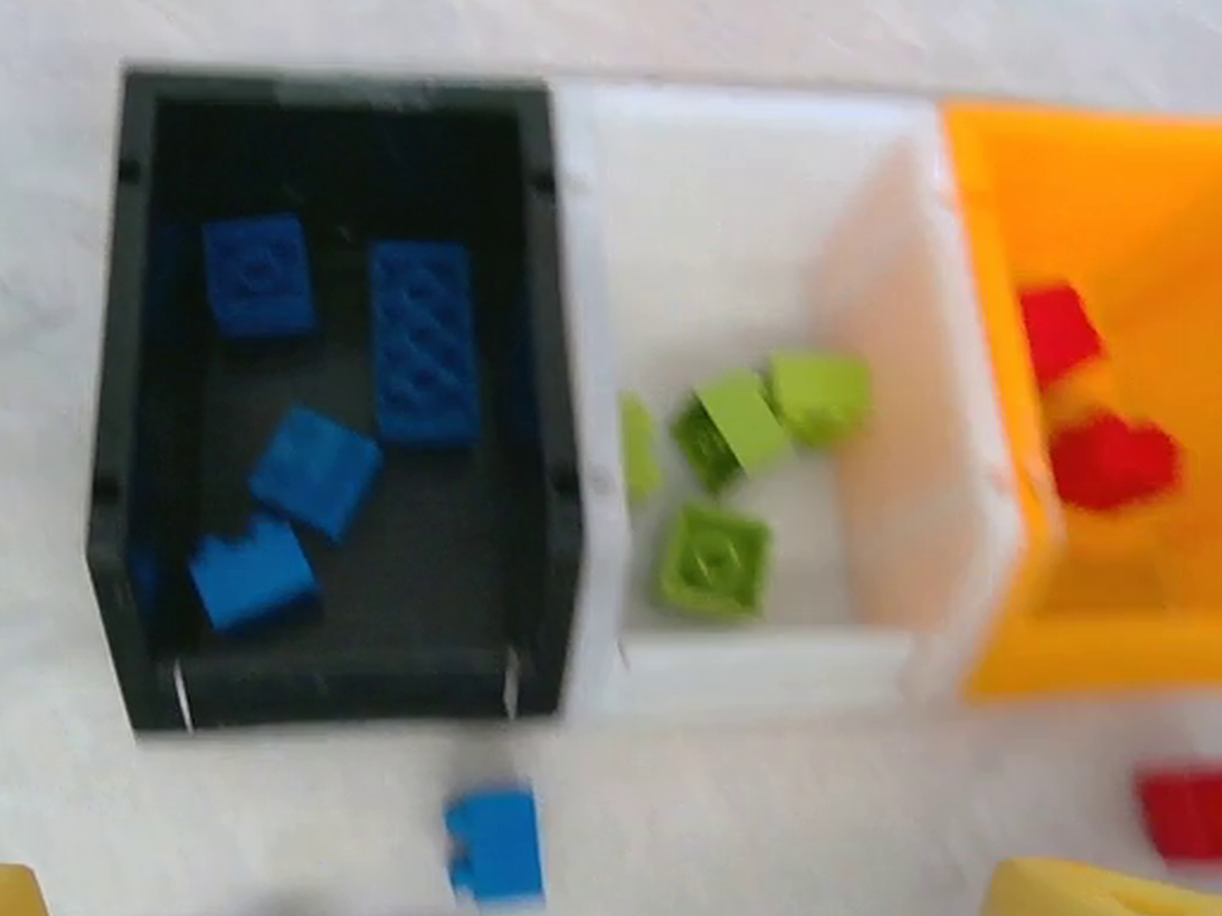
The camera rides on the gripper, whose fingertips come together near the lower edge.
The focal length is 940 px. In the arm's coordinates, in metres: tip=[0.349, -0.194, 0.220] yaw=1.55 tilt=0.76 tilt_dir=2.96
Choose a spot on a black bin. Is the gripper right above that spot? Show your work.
Black bin: pixel (340, 682)
Spot straight below the gripper: (409, 867)
Error right in the picture ≈ -0.022 m
Error up in the picture ≈ 0.050 m
Picture right, in the arm's axes = (cos(yaw), sin(yaw)) = (cos(1.55), sin(1.55)) = (0.021, 1.000)
Picture up, in the arm's axes = (-sin(yaw), cos(yaw)) = (-1.000, 0.021)
Move = error right * picture right + error up * picture up = -0.022 * (0.021, 1.000) + 0.050 * (-1.000, 0.021) = (-0.050, -0.021) m
Goal = tip + move = (0.349, -0.194) + (-0.050, -0.021) = (0.299, -0.215) m
Length of the move = sqrt((-0.050)^2 + (-0.021)^2) = 0.054 m
Lined up (within 0.02 m)? 0.054 >= 0.02, so no
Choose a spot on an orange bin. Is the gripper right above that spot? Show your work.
Orange bin: pixel (1123, 656)
Spot straight below the gripper: (409, 867)
Error right in the picture ≈ 0.215 m
Error up in the picture ≈ 0.058 m
Picture right, in the arm's axes = (cos(yaw), sin(yaw)) = (cos(1.55), sin(1.55)) = (0.021, 1.000)
Picture up, in the arm's axes = (-sin(yaw), cos(yaw)) = (-1.000, 0.021)
Move = error right * picture right + error up * picture up = 0.215 * (0.021, 1.000) + 0.058 * (-1.000, 0.021) = (-0.053, 0.216) m
Goal = tip + move = (0.349, -0.194) + (-0.053, 0.216) = (0.296, 0.022) m
Length of the move = sqrt((-0.053)^2 + 0.216^2) = 0.222 m
Lined up (within 0.02 m)? 0.222 >= 0.02, so no
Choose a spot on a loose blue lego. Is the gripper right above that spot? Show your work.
Loose blue lego: pixel (497, 843)
Spot straight below the gripper: (409, 867)
Error right in the picture ≈ 0.023 m
Error up in the picture ≈ 0.006 m
Picture right, in the arm's axes = (cos(yaw), sin(yaw)) = (cos(1.55), sin(1.55)) = (0.021, 1.000)
Picture up, in the arm's axes = (-sin(yaw), cos(yaw)) = (-1.000, 0.021)
Move = error right * picture right + error up * picture up = 0.023 * (0.021, 1.000) + 0.006 * (-1.000, 0.021) = (-0.006, 0.023) m
Goal = tip + move = (0.349, -0.194) + (-0.006, 0.023) = (0.343, -0.171) m
Length of the move = sqrt((-0.006)^2 + 0.023^2) = 0.024 m
Lined up (within 0.02 m)? 0.024 >= 0.02, so no
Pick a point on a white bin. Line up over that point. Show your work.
White bin: pixel (755, 668)
Spot straight below the gripper: (409, 867)
Error right in the picture ≈ 0.096 m
Error up in the picture ≈ 0.054 m
Picture right, in the arm's axes = (cos(yaw), sin(yaw)) = (cos(1.55), sin(1.55)) = (0.021, 1.000)
Picture up, in the arm's axes = (-sin(yaw), cos(yaw)) = (-1.000, 0.021)
Move = error right * picture right + error up * picture up = 0.096 * (0.021, 1.000) + 0.054 * (-1.000, 0.021) = (-0.052, 0.097) m
Goal = tip + move = (0.349, -0.194) + (-0.052, 0.097) = (0.297, -0.097) m
Length of the move = sqrt((-0.052)^2 + 0.097^2) = 0.110 m
Lined up before the move (within 0.02 m)? 0.110 >= 0.02, so no
